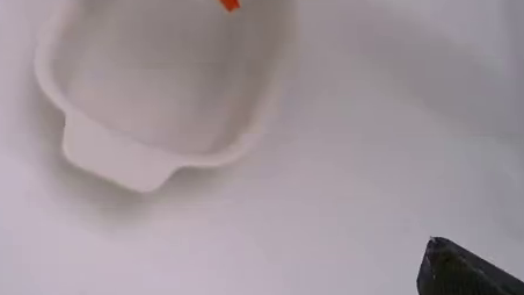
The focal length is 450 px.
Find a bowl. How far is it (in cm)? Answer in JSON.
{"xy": [160, 85], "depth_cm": 30.8}
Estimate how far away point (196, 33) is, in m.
0.342
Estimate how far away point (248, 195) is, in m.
0.284
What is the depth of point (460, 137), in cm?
36.0
